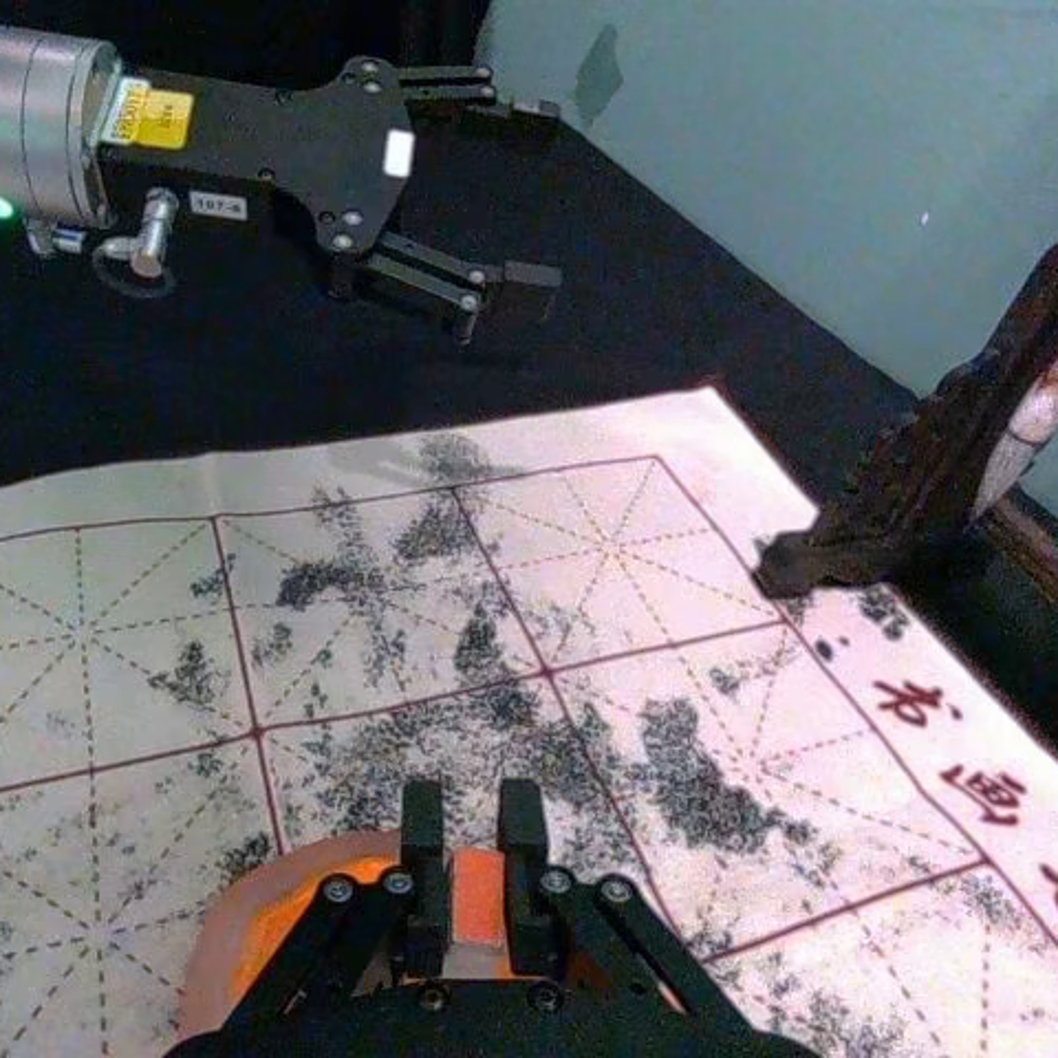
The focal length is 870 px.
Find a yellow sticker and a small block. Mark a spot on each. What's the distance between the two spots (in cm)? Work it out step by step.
Yellow sticker: pixel (153, 115), depth ≈ 27.0 cm
Small block: pixel (479, 900), depth ≈ 15.1 cm
Offset across the image ≈ 21.6 cm
Depth offset = 27.0 − 15.1 = 11.9 cm
Distance = √(offset across the image² + depth offset²) = √(21.6² + 11.9²) = 24.7 cm
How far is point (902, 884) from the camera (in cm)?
24.4
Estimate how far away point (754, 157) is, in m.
0.52
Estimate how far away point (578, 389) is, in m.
0.42
